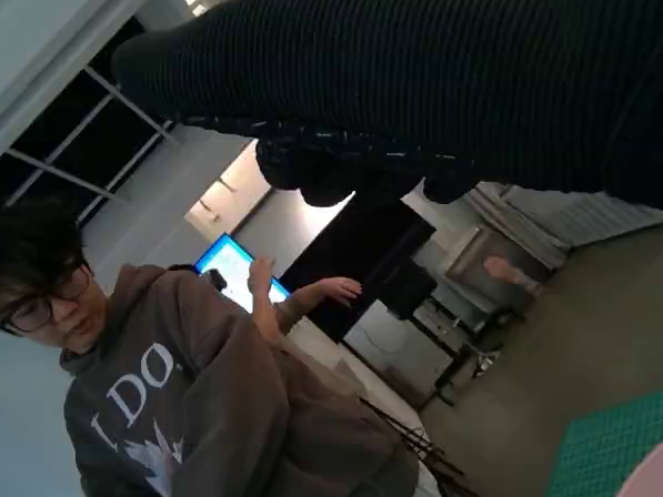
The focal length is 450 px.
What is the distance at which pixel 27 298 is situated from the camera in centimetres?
54.8

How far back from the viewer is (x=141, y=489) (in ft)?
2.445

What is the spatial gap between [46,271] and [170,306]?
179mm

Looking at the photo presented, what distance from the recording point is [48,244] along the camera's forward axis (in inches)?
21.71

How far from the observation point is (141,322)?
2.232 ft

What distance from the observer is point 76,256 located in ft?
1.944

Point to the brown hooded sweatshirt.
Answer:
(208, 427)

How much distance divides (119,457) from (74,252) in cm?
34.8

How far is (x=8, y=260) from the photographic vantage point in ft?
1.718

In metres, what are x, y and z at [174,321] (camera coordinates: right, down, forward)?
(-0.235, 0.109, 0.666)

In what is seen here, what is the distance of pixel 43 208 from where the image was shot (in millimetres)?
560

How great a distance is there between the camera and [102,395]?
0.679 meters

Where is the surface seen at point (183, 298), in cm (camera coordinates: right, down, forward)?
(-22.8, 7.8, 68.6)
